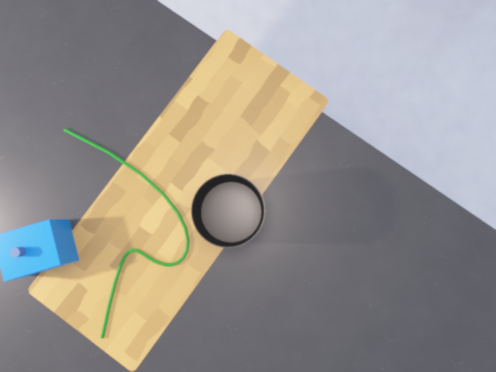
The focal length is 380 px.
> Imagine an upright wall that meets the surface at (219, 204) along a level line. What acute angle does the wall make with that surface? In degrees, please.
90
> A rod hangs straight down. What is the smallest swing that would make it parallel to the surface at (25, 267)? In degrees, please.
90
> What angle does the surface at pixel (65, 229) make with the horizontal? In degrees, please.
90
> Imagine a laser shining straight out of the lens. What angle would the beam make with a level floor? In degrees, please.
85
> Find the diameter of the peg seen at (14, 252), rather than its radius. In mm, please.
13
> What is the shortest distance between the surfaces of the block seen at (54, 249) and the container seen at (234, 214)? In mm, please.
198
